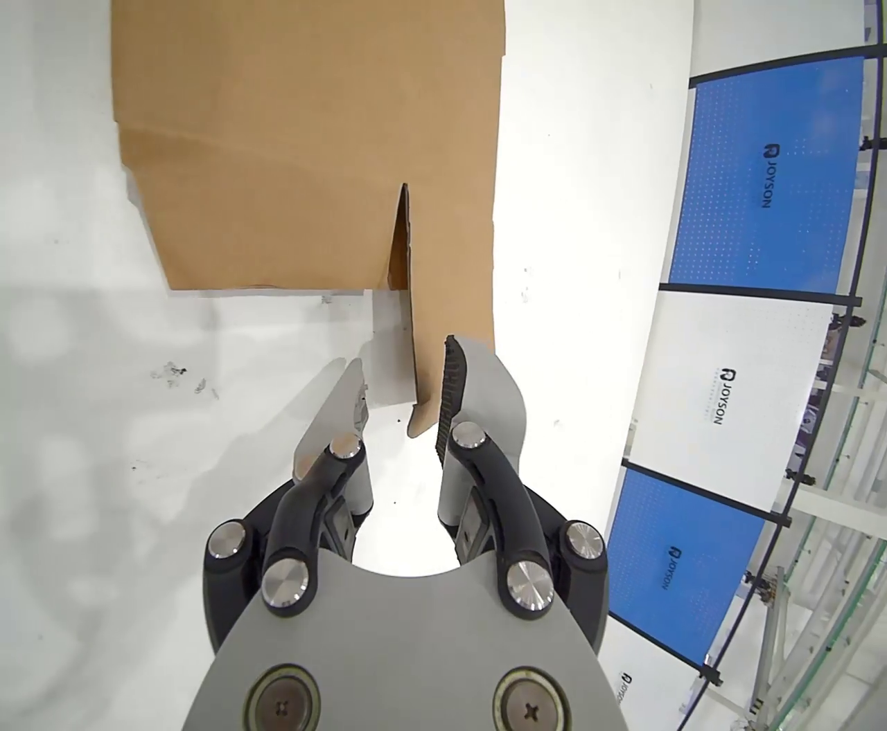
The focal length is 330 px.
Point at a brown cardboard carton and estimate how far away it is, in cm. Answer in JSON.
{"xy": [278, 130], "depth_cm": 10.9}
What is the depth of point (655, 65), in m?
0.290
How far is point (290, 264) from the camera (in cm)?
12.0
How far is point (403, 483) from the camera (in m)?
0.181
